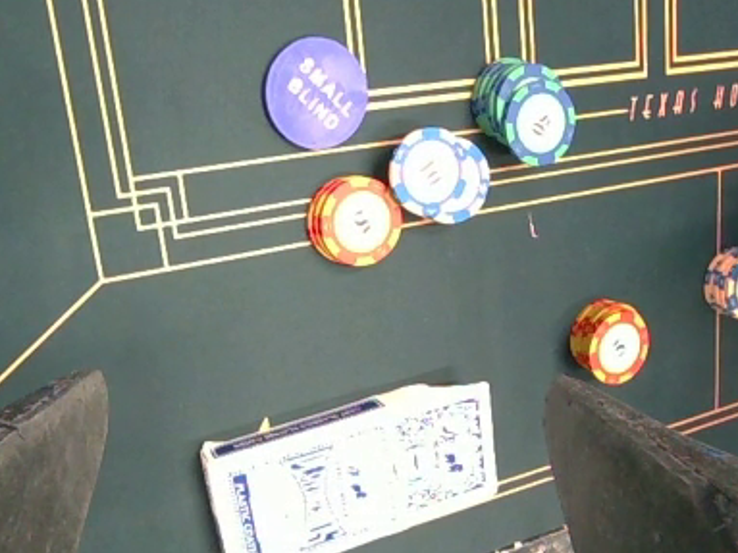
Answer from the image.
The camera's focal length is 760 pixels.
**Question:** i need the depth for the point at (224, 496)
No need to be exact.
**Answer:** Its depth is about 33 centimetres.

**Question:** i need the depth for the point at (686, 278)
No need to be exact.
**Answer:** Its depth is about 45 centimetres.

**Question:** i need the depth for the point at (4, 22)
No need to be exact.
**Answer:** Its depth is about 28 centimetres.

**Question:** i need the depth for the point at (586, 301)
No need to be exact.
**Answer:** Its depth is about 42 centimetres.

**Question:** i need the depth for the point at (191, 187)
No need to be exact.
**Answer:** Its depth is about 32 centimetres.

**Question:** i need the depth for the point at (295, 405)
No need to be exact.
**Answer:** Its depth is about 36 centimetres.

